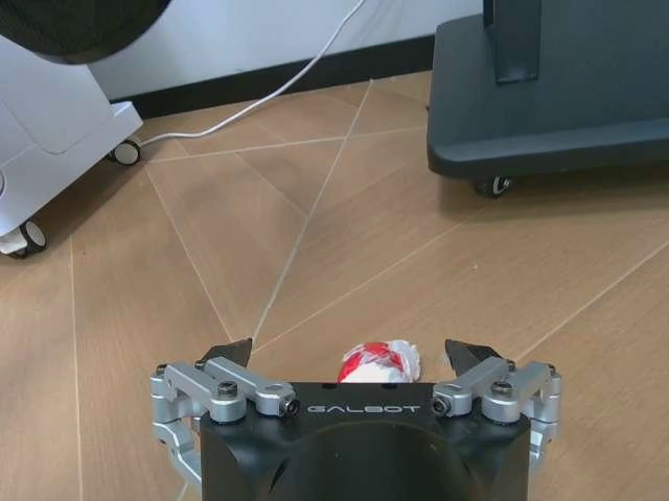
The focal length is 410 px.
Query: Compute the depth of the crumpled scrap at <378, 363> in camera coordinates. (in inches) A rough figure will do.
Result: 10 in
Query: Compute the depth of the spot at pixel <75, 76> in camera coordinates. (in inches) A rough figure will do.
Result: 25 in
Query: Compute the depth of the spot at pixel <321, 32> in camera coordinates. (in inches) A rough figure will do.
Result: 30 in
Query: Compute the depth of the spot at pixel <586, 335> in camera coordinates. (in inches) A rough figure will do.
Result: 11 in
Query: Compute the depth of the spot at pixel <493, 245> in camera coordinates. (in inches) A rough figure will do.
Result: 15 in
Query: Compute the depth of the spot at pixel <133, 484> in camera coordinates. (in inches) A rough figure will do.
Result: 11 in
